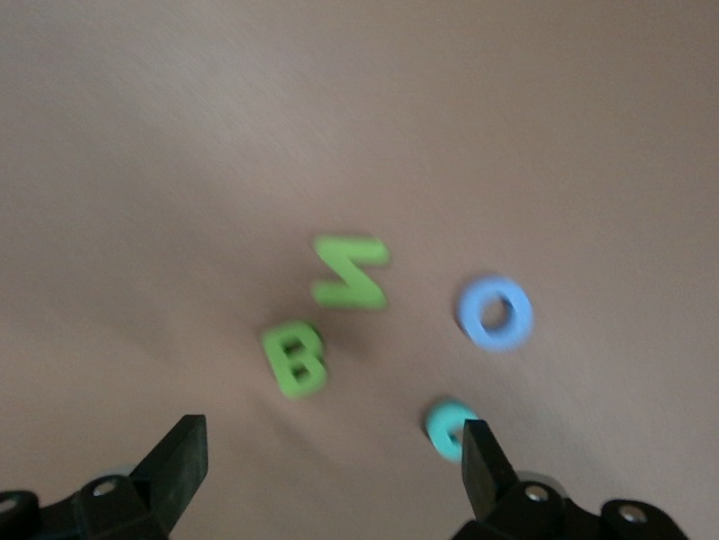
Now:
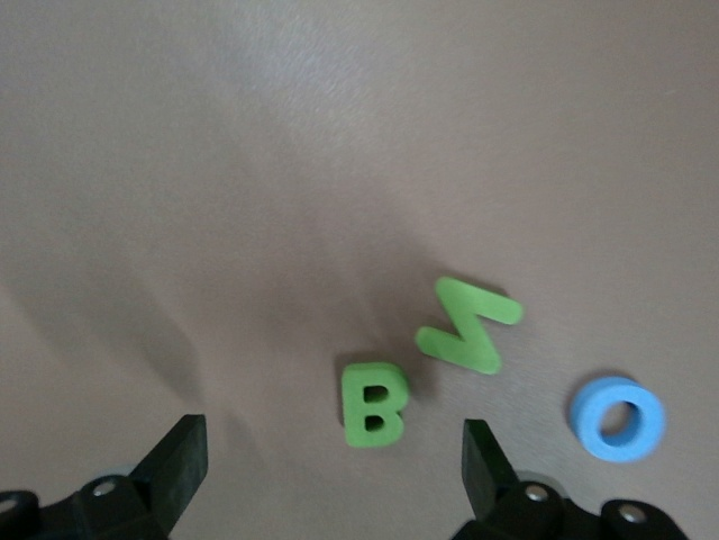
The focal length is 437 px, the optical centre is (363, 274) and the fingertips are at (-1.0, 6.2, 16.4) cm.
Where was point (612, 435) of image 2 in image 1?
[496, 329]
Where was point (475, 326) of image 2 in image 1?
[351, 270]
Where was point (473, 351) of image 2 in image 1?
[356, 290]
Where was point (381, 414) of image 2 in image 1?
[304, 363]
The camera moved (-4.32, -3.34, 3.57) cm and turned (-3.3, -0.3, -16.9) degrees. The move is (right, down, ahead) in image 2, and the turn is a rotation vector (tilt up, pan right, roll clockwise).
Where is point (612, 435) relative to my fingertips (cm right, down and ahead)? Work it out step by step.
Match in image 1: (496, 329)
Lens distortion: small
With the camera's turn undone = (496, 329) rotated by (3.3, 0.3, 16.9) degrees = (479, 340)
Shift in x = 479 - 612 = -133 px
Pixels from centre = 479 - 363 = 116 px
Depth = (focal length · move right - pixels from centre · move ahead) / shift = (437 · (-4.32) - 116 · 3.57) / (-133) = (-1887.84 - 414.12) / (-133) = -2301.96 / (-133) = 17.3 cm
Right of the camera = (x - centre x) · depth / focal length = (612 - 363) · 17.3 / 437 = 9.9 cm
Down from the camera = (y - centre y) · depth / focal length = (435 - 274) · 17.3 / 437 = 6.4 cm
Offset = (right, down, depth) - fingertips = (9.9, 6.4, 17.3) - (-1.0, 6.2, 16.4) = (10.9, 0.2, 0.9) cm
Between the fingers? no
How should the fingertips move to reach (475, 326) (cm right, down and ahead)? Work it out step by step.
Match in image 1: (351, 270)
Lens distortion: small
With the camera's turn undone = (351, 270) rotated by (3.3, 0.3, 16.9) degrees = (359, 242)
Shift in x = 359 - 475 = -116 px
Pixels from centre = 359 - 363 = -4 px
Depth = (focal length · move right - pixels from centre · move ahead) / shift = (437 · (-4.32) - (-4) · 3.57) / (-116) = (-1887.84 - (-14.28)) / (-116) = -1873.56 / (-116) = 16.2 cm
Right of the camera = (x - centre x) · depth / focal length = (475 - 363) · 16.2 / 437 = 4.2 cm
Down from the camera = (y - centre y) · depth / focal length = (326 - 274) · 16.2 / 437 = 1.9 cm
Offset = (right, down, depth) - fingertips = (4.2, 1.9, 16.2) - (-1.0, 6.2, 16.4) = (5.2, -4.3, -0.2) cm
Between the fingers? no
